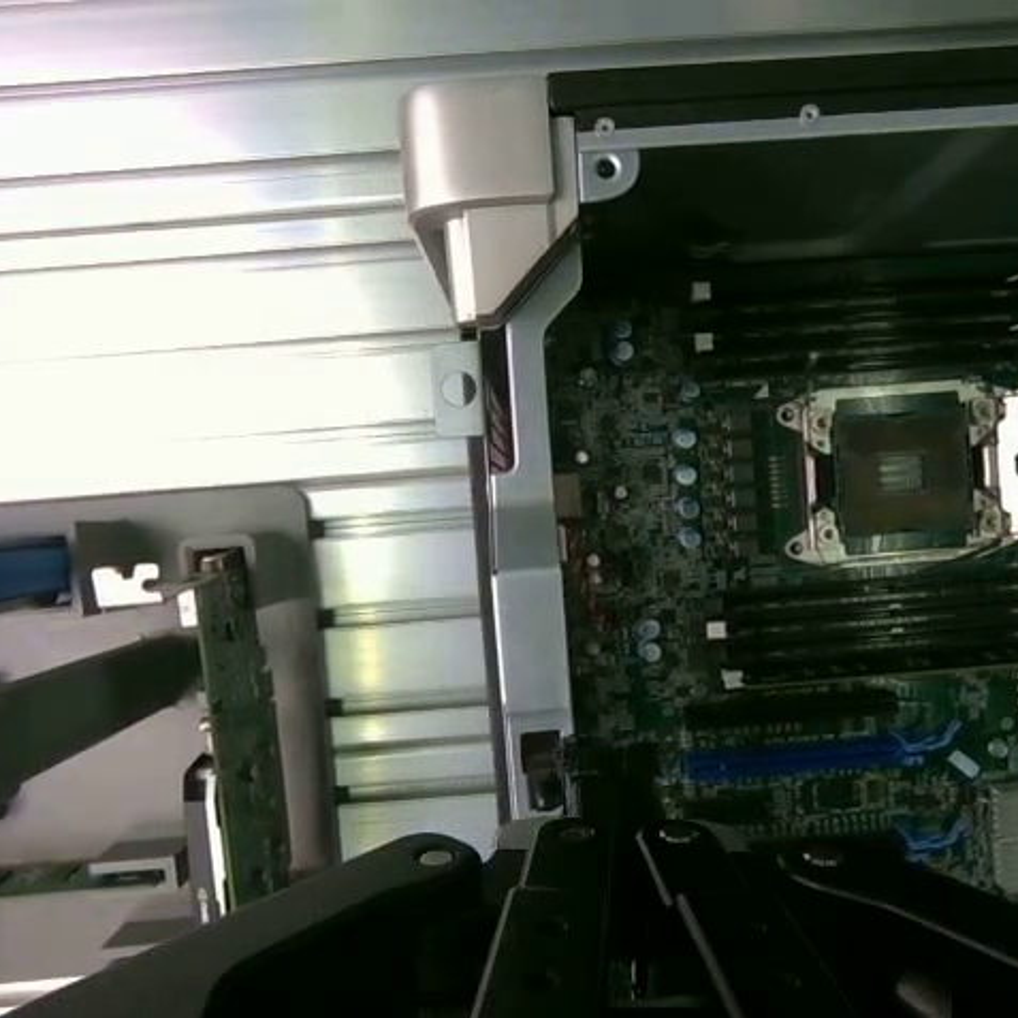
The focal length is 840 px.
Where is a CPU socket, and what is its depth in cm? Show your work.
Position in the image: (897, 457)
Edges: (803, 478), (991, 467)
Size in the image = √((991 - 803)² + (478 - 467)²) = 188 px
Actual size ≈ 7.9 cm
Depth = focal length × actual size / size in the image = 840 × 7.9 / 188 = 35.3 cm
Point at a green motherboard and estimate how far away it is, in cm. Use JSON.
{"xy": [850, 639], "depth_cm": 35.1}
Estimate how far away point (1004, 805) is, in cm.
35.2
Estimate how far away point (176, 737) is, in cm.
36.7
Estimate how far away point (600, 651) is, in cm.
35.3
